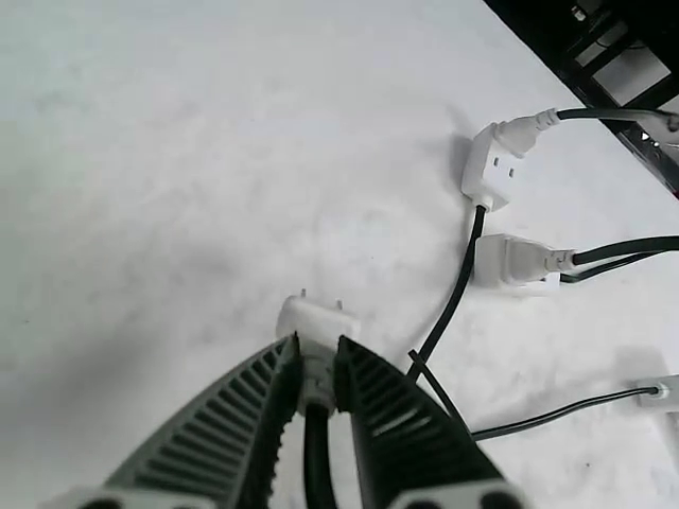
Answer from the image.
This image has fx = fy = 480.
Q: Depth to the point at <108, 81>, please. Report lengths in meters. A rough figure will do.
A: 0.20 meters, roughly.
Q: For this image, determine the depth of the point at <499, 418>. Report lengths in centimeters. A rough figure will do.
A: It's roughly 23 centimeters from the lens.
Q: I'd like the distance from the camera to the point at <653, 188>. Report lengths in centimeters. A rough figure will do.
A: It's roughly 39 centimeters from the lens.
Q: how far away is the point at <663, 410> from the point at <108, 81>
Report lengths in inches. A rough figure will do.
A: Roughly 13 inches in a straight line.
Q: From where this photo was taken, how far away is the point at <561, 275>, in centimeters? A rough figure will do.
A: Its depth is about 29 centimeters.
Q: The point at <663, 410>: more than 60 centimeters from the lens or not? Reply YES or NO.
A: NO
